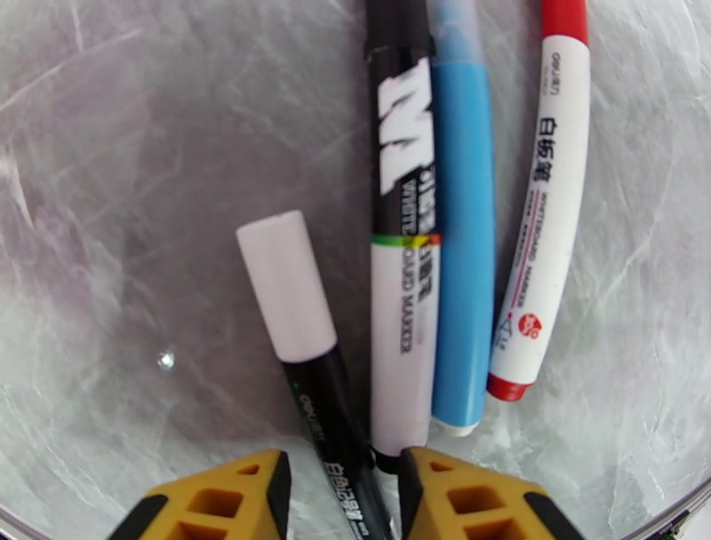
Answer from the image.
how far ahead along the gripper direction is the red-capped marker at x=549, y=224
Measure in meters. -> 0.023
does the red cap at x=505, y=391 fall within 0.019 m of gripper tips -> no
Which direction and how far sideways to align the fingertips with the blue pen at x=462, y=106? Measure in meters. Use signs: + is left. -> -0.024
tool tip to the black pen at x=275, y=244, distance please
Measure in meters. -> 0.060
